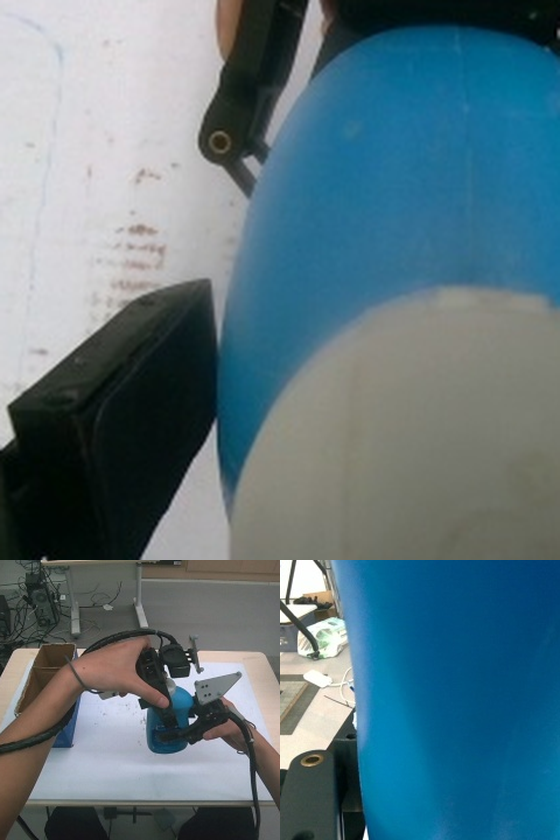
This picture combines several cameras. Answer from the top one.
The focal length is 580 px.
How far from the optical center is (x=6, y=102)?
1.272 feet

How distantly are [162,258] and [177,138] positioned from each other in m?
0.074

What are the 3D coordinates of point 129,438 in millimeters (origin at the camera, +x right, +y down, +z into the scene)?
(-18, 19, 76)

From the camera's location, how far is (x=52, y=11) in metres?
0.383

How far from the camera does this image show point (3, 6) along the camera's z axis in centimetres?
38.8

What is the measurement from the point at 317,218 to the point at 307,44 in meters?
0.308

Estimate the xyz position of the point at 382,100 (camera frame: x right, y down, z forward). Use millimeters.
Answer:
(15, -27, 86)

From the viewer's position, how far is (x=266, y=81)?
0.134 meters

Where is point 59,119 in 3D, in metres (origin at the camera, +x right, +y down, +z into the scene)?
(-0.130, -0.098, 0.383)

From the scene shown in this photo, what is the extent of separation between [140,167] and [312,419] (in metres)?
0.333

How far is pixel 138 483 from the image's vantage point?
0.078 meters

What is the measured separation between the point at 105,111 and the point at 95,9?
6.3 centimetres

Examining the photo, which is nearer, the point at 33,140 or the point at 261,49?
the point at 261,49

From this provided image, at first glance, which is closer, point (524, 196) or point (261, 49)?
point (524, 196)

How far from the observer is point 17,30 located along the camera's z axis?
1.268 feet

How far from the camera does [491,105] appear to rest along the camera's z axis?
8.0cm

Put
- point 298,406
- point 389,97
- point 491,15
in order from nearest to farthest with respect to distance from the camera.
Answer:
point 298,406
point 389,97
point 491,15

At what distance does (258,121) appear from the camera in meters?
0.137

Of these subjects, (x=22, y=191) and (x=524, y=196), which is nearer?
(x=524, y=196)

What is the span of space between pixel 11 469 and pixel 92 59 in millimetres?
354

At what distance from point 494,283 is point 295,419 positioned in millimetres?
29

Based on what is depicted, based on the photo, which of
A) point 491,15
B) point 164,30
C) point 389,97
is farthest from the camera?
point 164,30

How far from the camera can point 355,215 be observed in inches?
3.06
